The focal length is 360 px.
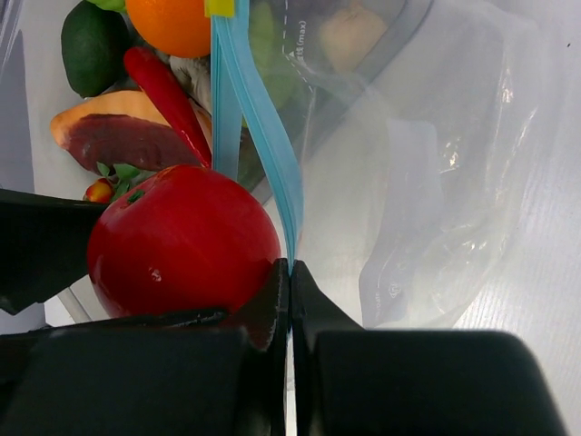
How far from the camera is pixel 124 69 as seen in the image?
0.353 m

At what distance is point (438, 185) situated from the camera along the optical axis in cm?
26.4

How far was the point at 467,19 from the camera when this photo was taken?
235mm

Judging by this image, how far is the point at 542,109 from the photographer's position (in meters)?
0.226

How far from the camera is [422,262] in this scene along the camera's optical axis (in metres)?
0.279

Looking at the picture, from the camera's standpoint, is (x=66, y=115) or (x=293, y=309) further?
(x=66, y=115)

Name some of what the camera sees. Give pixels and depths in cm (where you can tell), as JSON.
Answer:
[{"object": "clear bag", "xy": [445, 209]}, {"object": "red chilli", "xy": [168, 91], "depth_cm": 29.6}]

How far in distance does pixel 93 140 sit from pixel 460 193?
368mm

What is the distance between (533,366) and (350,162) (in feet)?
0.872

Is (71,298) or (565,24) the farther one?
(71,298)

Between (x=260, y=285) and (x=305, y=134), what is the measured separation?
0.625ft

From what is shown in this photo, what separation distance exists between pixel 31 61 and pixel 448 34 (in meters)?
0.487

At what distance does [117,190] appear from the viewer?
38.3 cm

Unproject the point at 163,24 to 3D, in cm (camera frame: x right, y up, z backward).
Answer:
(-8.5, 12.9, -23.0)

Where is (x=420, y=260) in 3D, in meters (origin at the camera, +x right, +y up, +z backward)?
(0.100, -0.030, -0.280)

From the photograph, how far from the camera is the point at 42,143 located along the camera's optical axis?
0.461 m

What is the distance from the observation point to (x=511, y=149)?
0.238 m

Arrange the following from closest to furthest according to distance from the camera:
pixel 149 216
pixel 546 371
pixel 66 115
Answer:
pixel 149 216, pixel 546 371, pixel 66 115
